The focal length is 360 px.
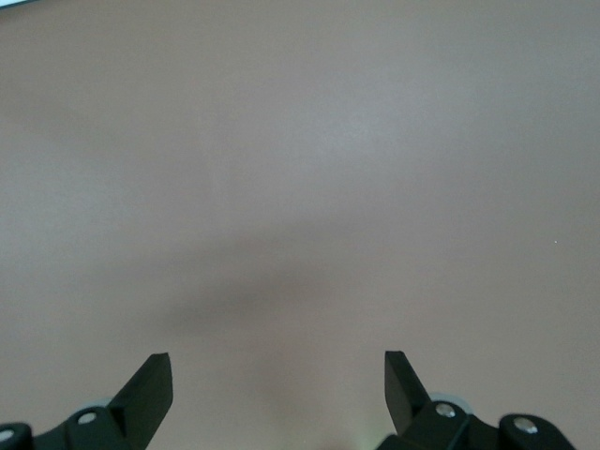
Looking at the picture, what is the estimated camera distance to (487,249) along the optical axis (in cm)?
63.6

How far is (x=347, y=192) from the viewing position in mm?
629

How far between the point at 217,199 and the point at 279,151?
13.7 cm

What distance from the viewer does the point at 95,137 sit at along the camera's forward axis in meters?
0.62

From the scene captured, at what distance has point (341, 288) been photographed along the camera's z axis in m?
0.65

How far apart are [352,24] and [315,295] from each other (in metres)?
0.46

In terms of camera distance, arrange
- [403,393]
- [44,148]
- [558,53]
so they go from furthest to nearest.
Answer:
[44,148] → [558,53] → [403,393]

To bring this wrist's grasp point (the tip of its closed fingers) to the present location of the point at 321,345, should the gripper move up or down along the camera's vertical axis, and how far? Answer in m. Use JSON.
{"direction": "down", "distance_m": 0.160}

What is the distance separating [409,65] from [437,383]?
0.57 metres

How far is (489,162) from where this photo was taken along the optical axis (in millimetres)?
615

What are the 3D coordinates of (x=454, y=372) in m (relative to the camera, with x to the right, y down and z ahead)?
(0.283, 0.272, 0.671)

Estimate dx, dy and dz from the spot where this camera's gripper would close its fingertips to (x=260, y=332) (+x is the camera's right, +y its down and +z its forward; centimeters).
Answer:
(-6.7, 13.6, 50.5)

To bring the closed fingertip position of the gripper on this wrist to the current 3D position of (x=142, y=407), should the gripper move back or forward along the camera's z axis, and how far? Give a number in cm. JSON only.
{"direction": "back", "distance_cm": 4.0}

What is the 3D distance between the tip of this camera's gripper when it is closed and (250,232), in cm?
48.9

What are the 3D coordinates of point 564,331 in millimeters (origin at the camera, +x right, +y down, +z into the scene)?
(477, 191, 653)

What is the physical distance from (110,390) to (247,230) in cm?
41.4

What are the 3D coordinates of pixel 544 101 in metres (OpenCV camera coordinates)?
(0.403, -0.208, 0.598)

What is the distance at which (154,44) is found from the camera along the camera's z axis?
0.60 metres

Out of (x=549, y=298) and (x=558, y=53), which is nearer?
(x=558, y=53)

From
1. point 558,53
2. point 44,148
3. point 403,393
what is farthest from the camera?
point 44,148

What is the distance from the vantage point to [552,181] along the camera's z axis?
0.62 m

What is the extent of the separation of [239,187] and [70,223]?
314 mm

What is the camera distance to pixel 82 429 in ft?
0.33

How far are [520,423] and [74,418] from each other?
0.13 meters

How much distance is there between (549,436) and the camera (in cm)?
9.2

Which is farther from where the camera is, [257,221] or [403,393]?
[257,221]

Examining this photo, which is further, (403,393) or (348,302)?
(348,302)
